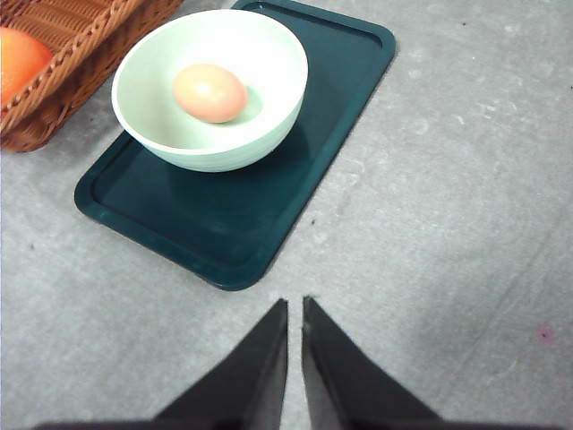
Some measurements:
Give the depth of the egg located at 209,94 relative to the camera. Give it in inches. 11.4 in
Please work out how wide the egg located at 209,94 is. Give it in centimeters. 5.3 cm
